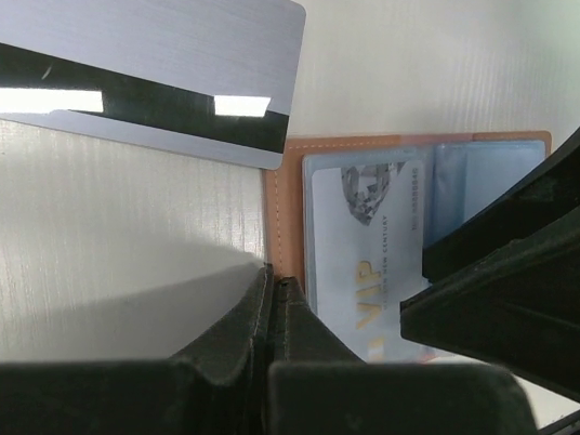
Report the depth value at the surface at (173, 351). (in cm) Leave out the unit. 13.8
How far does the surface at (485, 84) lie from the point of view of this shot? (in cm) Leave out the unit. 18.8
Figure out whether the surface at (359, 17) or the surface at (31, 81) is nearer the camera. surface at (31, 81)
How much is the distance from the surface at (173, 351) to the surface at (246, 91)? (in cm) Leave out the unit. 8.8
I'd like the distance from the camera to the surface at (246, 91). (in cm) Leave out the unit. 13.7
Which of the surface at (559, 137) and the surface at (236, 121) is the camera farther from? surface at (559, 137)
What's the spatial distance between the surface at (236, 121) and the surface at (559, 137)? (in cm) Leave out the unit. 18.1
